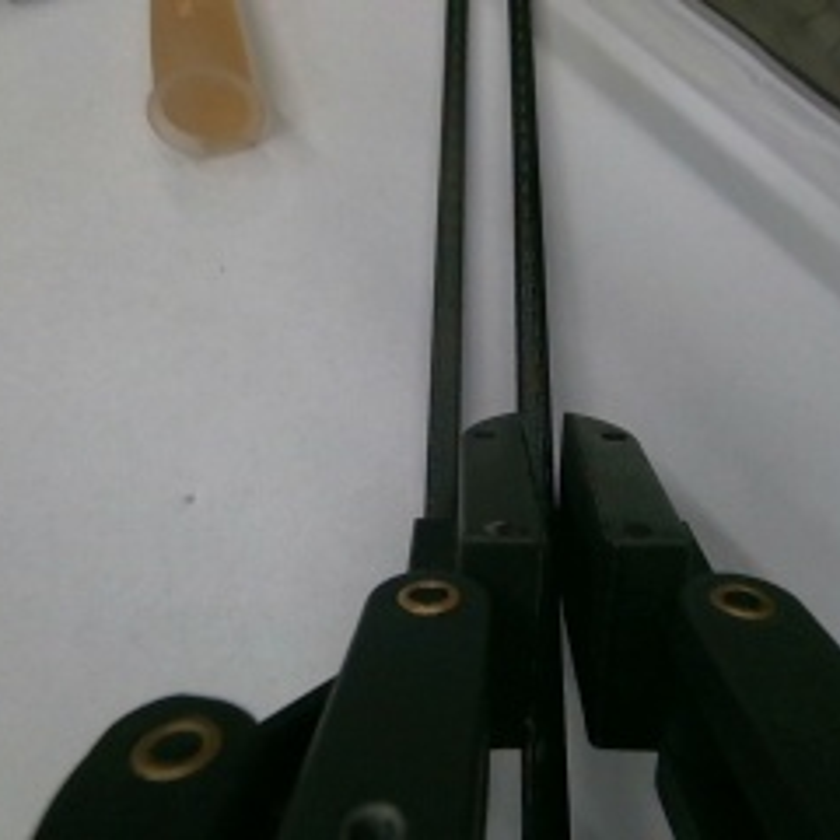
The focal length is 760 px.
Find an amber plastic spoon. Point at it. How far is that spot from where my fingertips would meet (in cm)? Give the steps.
Where the fingertips would meet: at (524, 478), depth ≈ 11.2 cm
Amber plastic spoon: at (201, 82), depth ≈ 13.8 cm
Forward = object depth − fingertip depth = 13.8 − 11.2 = 2.6 cm
Right of the fingertips ≈ -5.7 cm
Down from the fingertips ≈ -7.0 cm
Distance = √(forward² + right² + down²) = √(2.6² + (-5.7)² + (-7.0)²) = 9.4 cm
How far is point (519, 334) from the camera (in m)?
0.131
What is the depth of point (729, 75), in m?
0.152
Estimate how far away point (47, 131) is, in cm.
15.4
